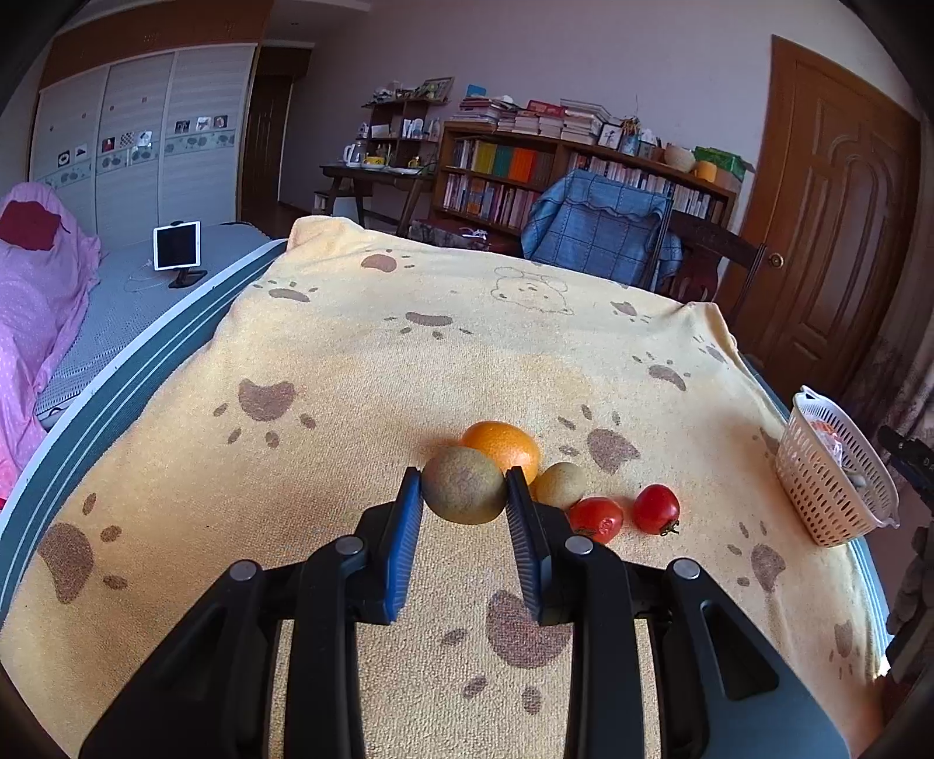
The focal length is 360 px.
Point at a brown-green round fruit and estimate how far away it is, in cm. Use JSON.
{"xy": [462, 483], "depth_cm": 10.9}
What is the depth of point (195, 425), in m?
0.171
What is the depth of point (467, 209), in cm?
190.2
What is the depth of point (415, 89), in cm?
194.6
